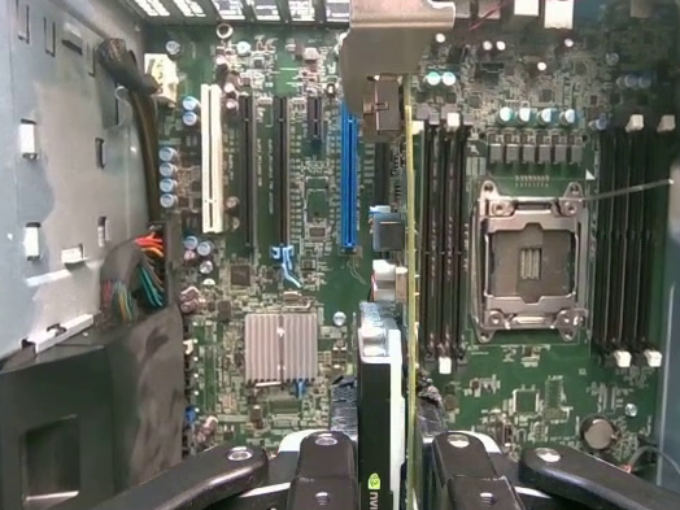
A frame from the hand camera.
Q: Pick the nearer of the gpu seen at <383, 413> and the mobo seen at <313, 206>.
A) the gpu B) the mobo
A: A
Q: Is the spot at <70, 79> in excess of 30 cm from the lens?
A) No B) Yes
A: A
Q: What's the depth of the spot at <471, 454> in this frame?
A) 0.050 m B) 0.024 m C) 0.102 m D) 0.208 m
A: C
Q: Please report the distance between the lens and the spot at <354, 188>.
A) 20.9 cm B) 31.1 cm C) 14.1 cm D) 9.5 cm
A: B
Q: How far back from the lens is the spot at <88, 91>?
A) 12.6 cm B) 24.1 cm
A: B
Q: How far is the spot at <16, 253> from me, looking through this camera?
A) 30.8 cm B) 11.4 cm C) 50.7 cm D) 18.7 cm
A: D
